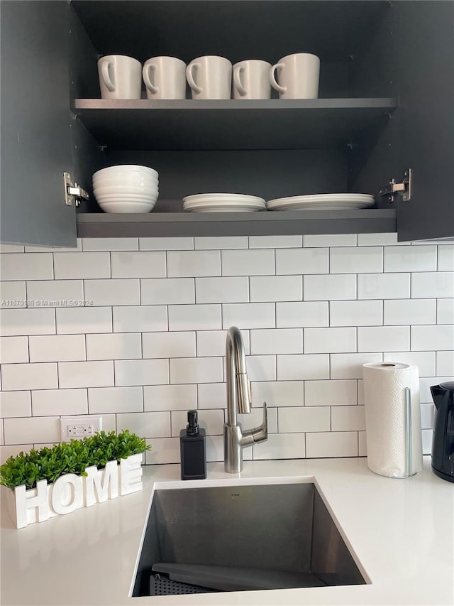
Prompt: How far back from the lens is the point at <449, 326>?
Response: about 1.71 metres

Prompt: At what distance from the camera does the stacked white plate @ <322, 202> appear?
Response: about 1.41 metres

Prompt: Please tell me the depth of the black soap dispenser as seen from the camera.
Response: about 1.58 metres

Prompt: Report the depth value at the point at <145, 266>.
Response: about 1.66 metres

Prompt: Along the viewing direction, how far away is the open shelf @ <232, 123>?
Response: about 1.46 metres

